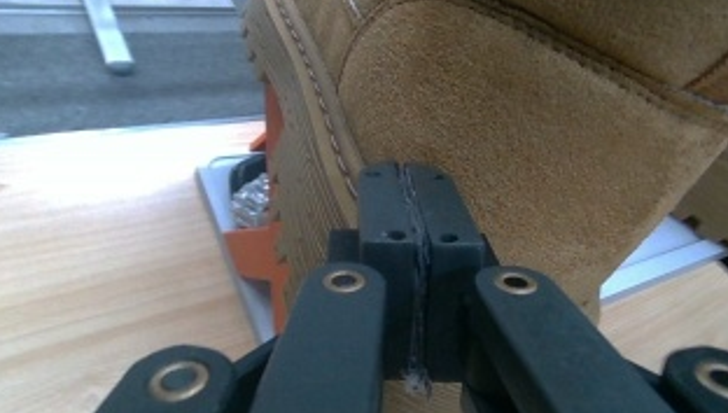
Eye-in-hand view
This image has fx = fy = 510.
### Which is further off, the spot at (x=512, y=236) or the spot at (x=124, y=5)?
spot at (x=124, y=5)

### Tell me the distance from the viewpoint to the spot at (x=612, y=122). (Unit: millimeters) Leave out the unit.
121

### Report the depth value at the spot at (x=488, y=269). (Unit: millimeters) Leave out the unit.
80

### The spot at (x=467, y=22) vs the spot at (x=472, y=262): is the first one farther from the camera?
Yes

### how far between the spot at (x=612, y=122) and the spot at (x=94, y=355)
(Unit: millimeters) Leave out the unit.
290

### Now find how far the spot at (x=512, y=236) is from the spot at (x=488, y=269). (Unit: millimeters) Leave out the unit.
48

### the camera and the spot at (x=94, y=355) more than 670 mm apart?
No

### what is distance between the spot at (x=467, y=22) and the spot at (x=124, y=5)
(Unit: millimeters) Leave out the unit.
1726

